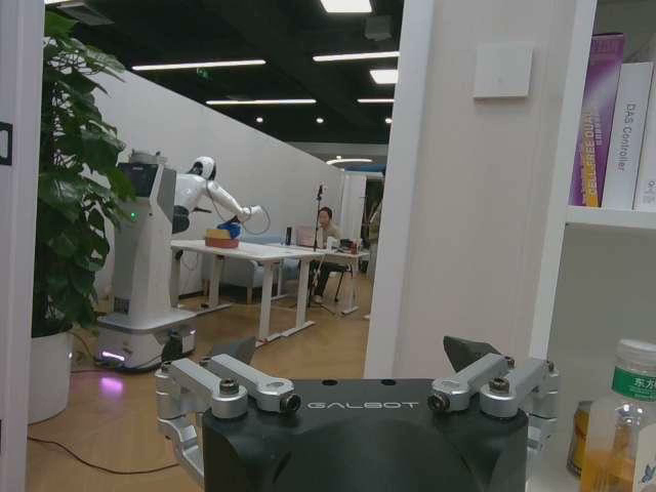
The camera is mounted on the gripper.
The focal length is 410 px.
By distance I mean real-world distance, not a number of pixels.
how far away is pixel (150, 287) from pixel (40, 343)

approx 70.8 cm

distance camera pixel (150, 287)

Depth: 241.9 cm.

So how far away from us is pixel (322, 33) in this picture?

Pixel (322, 33) sits about 604.9 cm away.

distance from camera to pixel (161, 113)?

I'd estimate 401.0 cm.

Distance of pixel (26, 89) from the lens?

Maybe 118.5 cm.

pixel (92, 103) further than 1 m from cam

Yes.

